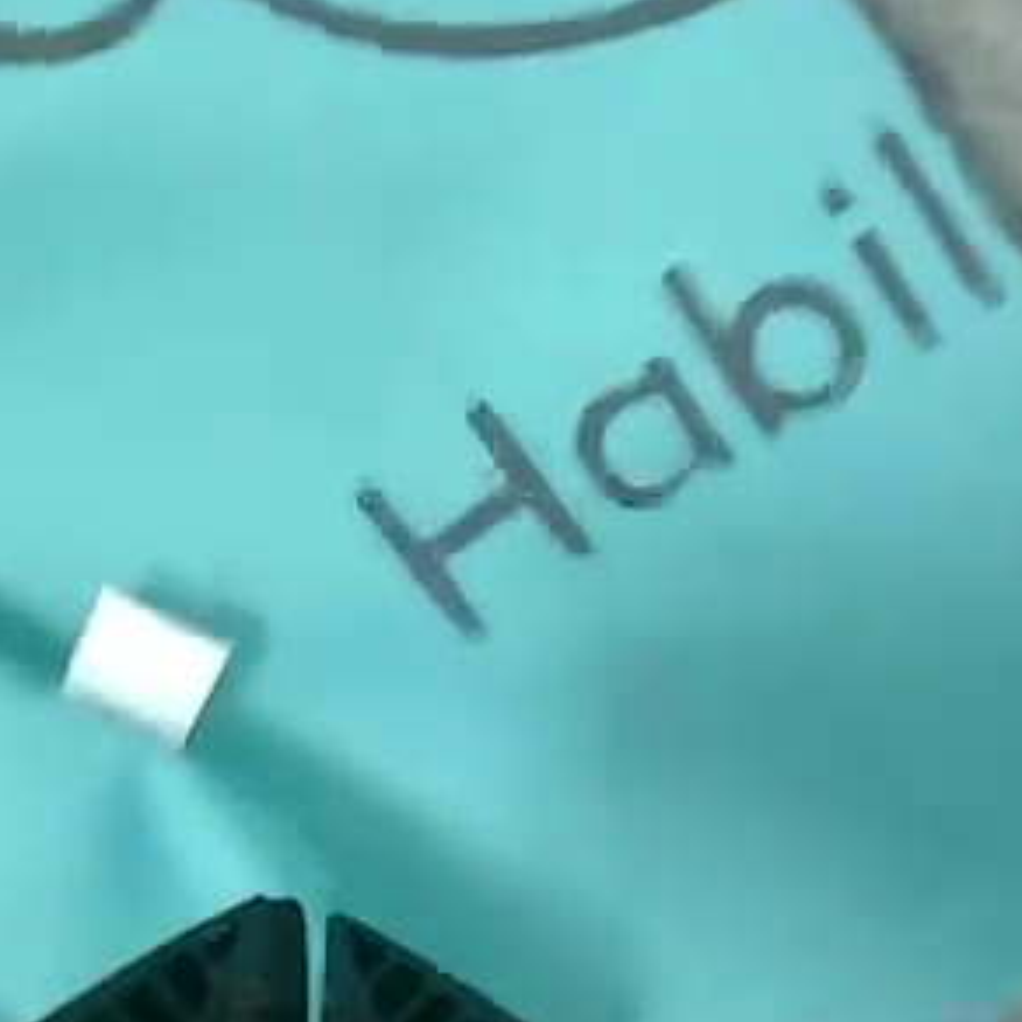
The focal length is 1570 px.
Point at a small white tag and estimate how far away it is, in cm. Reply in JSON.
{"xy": [145, 659], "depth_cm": 16.7}
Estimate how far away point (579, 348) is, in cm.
15.7
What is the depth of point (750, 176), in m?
0.151
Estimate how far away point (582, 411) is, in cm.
15.9
